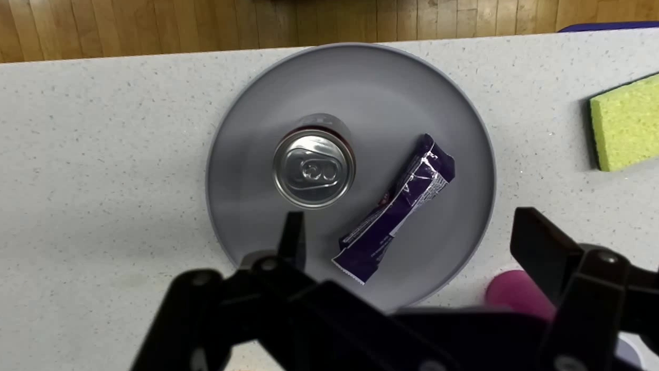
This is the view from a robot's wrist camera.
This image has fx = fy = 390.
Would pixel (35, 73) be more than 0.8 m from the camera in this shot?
no

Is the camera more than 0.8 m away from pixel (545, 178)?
no

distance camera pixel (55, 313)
0.412 m

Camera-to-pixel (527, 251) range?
0.147 m

